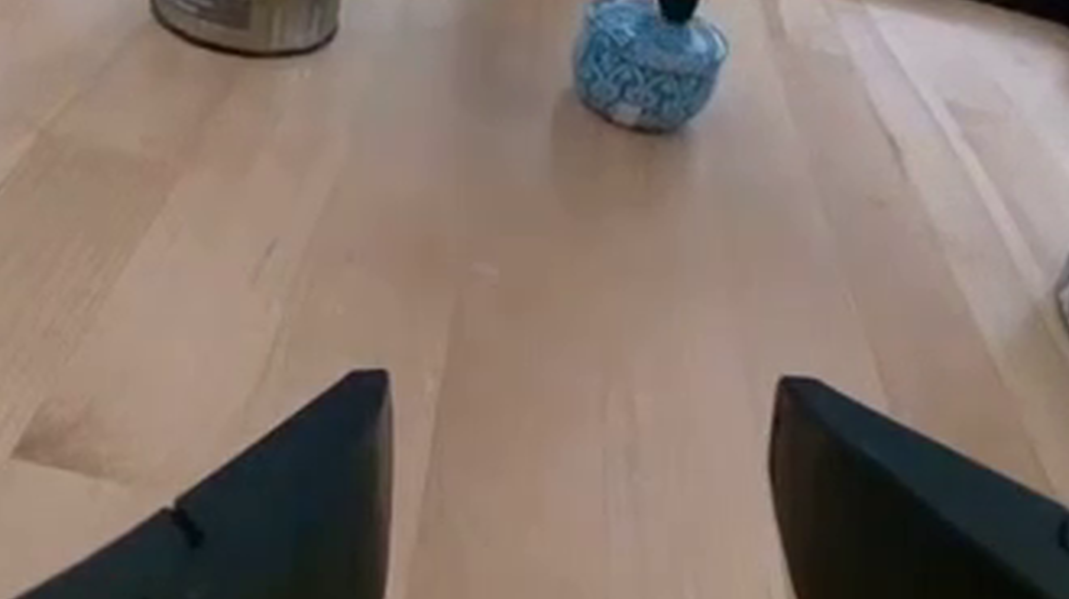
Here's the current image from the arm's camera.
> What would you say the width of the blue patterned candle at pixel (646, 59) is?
6 centimeters
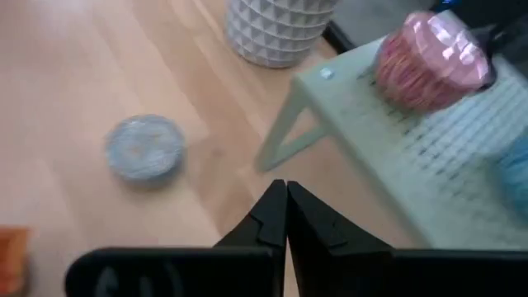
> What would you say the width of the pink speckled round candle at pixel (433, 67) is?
7 centimeters
